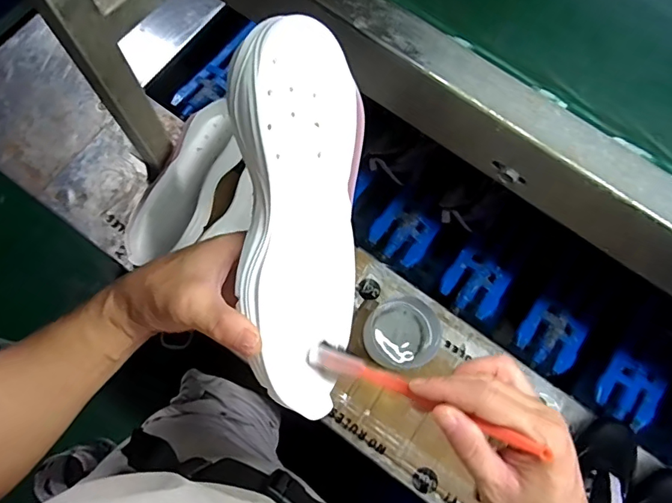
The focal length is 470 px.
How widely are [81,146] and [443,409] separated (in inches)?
27.00

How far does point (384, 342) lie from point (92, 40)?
475mm

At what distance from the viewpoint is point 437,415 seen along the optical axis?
30.4cm

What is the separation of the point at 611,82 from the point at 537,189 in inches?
3.93

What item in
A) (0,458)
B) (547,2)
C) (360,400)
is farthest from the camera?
(360,400)

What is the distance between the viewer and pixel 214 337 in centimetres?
30.5

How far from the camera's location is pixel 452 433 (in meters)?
0.30

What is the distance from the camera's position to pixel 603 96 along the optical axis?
37.5cm

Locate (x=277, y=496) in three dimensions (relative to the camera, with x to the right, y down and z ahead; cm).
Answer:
(-4.5, 19.0, 36.6)

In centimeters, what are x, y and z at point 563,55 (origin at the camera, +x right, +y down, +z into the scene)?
(18.5, -15.9, 38.4)

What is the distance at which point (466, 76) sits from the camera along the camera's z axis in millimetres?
367

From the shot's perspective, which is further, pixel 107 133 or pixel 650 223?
pixel 107 133

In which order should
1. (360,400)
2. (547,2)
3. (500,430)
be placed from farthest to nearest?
1. (360,400)
2. (547,2)
3. (500,430)

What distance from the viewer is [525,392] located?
32.8 cm

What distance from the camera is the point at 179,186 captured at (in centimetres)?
67.1

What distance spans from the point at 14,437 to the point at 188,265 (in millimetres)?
178

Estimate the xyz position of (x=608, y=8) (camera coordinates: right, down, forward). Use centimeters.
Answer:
(22.9, -20.4, 39.7)

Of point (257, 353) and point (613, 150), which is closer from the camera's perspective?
point (257, 353)

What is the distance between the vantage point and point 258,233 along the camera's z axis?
0.31 metres

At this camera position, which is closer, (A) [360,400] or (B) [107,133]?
(A) [360,400]

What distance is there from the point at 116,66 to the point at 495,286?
60.6 cm

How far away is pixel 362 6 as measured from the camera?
1.257 feet

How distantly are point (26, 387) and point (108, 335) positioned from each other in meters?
0.07
